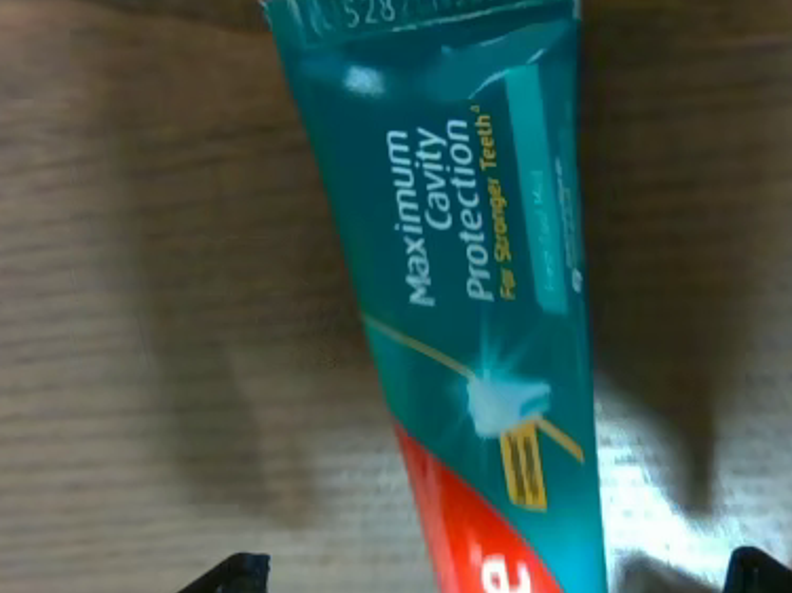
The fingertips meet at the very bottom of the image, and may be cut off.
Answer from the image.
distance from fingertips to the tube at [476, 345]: 3.7 cm
